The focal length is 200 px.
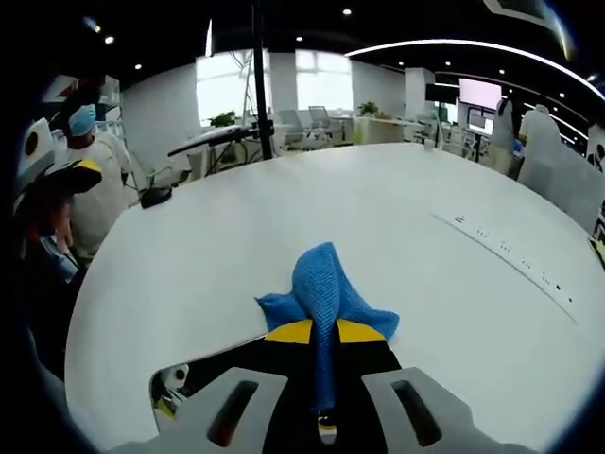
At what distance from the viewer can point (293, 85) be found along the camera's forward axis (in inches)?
144.66

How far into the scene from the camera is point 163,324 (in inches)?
4.95

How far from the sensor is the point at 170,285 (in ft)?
0.54

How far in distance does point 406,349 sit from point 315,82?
521.5 centimetres

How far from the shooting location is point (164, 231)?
0.26m

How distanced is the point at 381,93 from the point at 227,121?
15.485 feet

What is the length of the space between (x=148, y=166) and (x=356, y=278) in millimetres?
2515

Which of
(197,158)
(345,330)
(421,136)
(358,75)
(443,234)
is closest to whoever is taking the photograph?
(345,330)

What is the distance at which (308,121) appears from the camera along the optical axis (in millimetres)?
3828

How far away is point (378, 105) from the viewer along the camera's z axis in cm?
468.4

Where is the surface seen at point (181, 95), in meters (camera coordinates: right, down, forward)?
(-2.756, -2.841, 2.719)

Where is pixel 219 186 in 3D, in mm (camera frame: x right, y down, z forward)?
(-207, -98, 394)

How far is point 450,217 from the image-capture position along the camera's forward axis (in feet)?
0.81

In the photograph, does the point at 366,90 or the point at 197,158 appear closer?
the point at 197,158

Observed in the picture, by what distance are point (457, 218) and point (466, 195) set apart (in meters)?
0.13

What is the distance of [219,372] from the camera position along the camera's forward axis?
0.315 feet

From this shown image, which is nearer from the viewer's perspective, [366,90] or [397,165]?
[397,165]

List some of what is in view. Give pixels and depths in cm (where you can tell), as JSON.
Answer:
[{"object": "desk", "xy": [397, 218], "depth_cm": 25.0}, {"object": "cleaning cloth", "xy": [323, 284], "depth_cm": 11.8}, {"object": "mirror", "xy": [189, 375]}]
